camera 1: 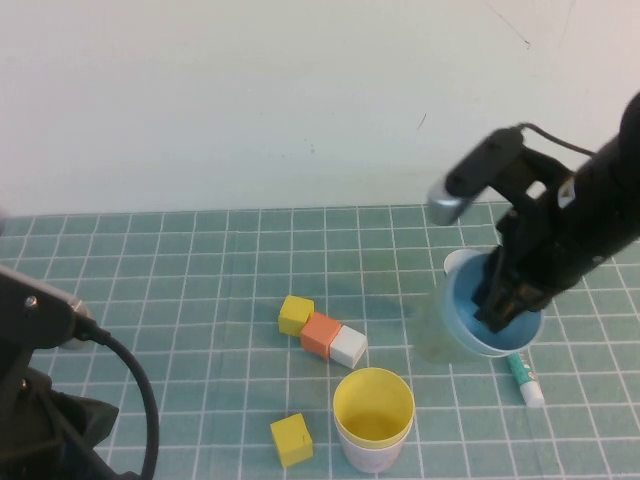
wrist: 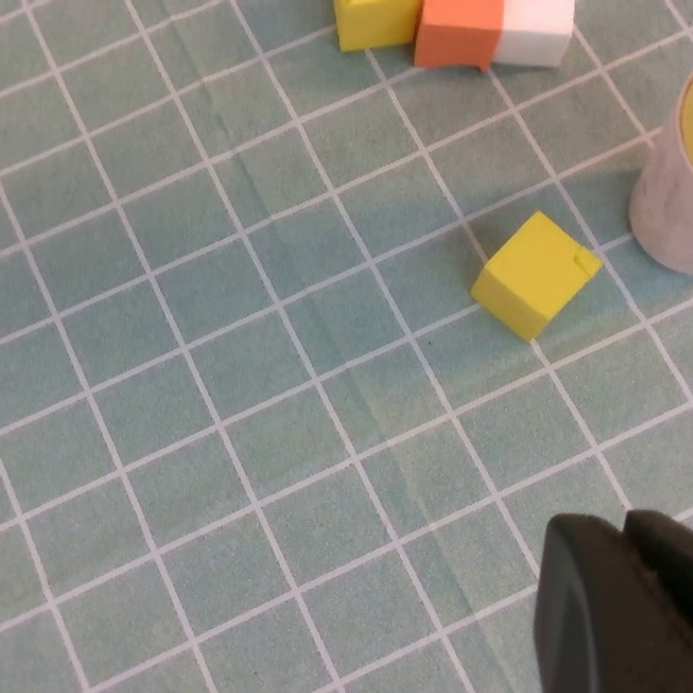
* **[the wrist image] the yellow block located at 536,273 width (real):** 1.8 inches
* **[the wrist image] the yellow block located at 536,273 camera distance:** 14.5 inches
